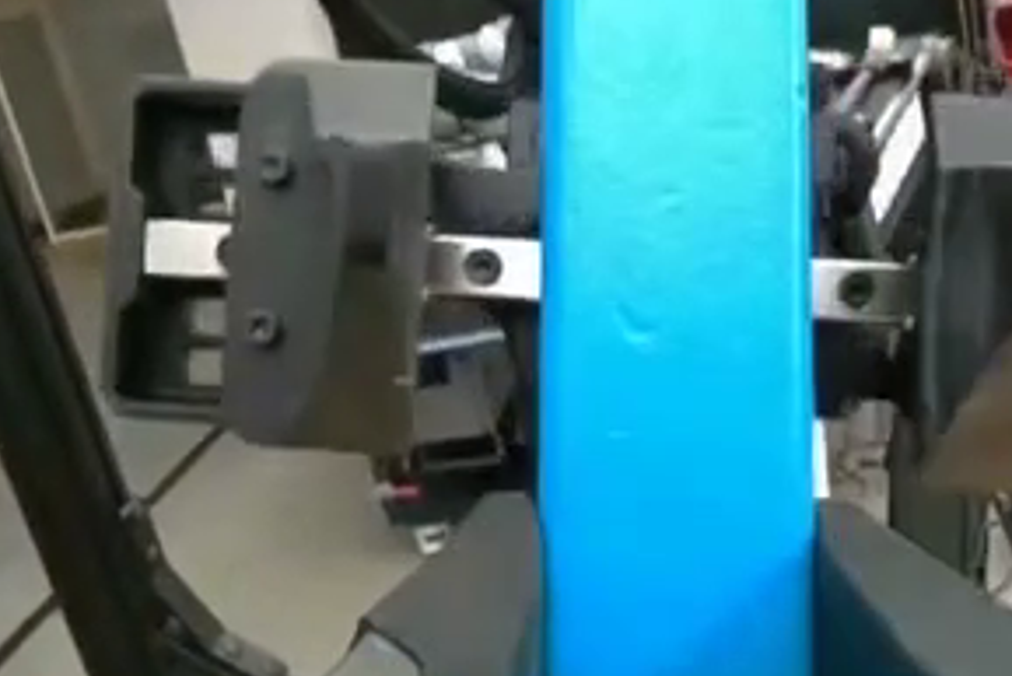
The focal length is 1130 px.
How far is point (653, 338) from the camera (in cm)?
9.5
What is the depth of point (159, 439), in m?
3.935
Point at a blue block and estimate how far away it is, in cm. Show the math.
Position in the image: (681, 345)
Opposite edges: (541, 390), (810, 390)
Size in pixels = 810 - 541 = 269 px
Actual size ~ 2.2 cm
Distance = focal length * actual size / size in pixels = 1130 * 2.2 / 269 = 9.2 cm
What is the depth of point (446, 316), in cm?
18.9
